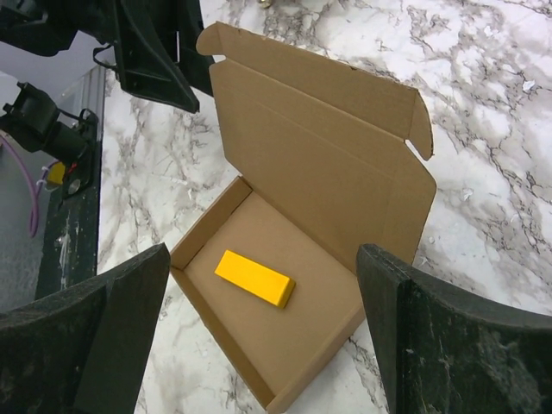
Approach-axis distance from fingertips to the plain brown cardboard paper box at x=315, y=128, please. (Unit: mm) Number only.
114
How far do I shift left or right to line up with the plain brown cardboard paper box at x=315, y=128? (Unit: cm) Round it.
right 3
